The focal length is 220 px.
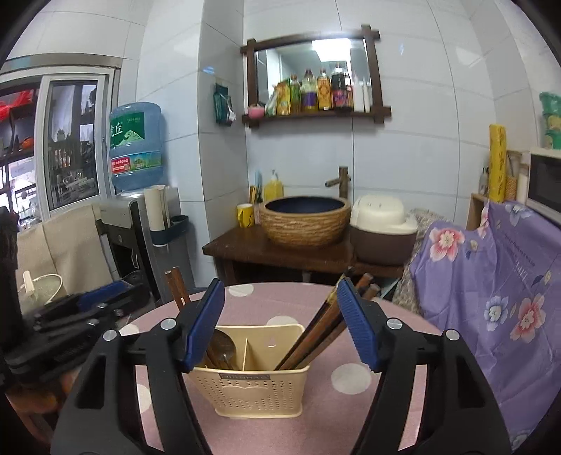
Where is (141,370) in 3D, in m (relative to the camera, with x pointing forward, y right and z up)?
(0.276, -0.270, -0.280)

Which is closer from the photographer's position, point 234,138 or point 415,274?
point 415,274

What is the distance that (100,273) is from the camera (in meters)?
0.77

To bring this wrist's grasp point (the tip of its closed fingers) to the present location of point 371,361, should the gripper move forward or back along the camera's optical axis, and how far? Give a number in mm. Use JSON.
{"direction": "back", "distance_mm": 62}

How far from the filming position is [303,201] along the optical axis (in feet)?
3.34

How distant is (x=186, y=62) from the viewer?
0.69 meters

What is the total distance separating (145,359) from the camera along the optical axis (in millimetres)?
62

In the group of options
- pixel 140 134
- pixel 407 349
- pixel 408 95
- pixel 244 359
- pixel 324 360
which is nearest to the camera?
pixel 407 349

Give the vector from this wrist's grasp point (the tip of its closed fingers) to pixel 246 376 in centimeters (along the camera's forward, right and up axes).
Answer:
(4.5, -3.6, -11.4)

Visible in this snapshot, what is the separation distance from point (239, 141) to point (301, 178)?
38.9 cm

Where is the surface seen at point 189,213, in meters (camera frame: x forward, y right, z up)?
(0.920, -0.416, 0.056)

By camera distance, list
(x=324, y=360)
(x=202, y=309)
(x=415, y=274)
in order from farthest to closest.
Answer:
(x=415, y=274)
(x=324, y=360)
(x=202, y=309)

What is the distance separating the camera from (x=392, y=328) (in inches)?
2.87

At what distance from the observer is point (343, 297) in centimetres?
11.3

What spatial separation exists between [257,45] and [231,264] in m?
1.18

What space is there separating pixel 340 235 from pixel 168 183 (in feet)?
2.65

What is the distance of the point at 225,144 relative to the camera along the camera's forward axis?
0.97 metres

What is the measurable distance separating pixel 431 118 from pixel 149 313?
4.454 feet

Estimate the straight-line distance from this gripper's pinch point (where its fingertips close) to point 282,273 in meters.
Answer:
0.94

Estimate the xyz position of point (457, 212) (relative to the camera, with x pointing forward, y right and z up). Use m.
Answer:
(0.861, 0.934, 0.068)

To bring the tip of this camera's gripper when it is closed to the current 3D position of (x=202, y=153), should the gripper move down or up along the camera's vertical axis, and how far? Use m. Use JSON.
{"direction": "up", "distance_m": 0.338}

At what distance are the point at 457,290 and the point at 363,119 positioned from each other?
85.1cm

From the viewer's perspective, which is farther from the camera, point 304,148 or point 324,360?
point 304,148

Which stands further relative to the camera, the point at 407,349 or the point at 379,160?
the point at 379,160

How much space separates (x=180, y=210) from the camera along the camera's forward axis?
93.4 centimetres

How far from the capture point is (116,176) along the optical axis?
27.26 inches

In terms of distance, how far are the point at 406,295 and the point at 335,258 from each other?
0.29 meters
